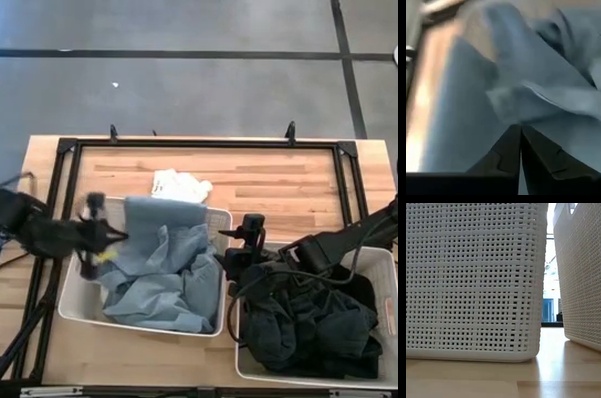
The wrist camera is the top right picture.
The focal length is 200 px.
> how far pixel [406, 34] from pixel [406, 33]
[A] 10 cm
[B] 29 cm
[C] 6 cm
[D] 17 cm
C
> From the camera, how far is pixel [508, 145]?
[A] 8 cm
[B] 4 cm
A
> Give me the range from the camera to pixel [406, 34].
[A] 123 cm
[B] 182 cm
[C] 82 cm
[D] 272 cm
D
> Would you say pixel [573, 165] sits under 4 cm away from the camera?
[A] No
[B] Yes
A
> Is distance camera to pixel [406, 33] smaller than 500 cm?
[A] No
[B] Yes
B
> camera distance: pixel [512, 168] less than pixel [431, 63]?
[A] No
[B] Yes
B
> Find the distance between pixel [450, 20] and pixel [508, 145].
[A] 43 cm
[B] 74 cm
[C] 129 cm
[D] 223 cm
B
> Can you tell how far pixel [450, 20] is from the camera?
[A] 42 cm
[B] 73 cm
B
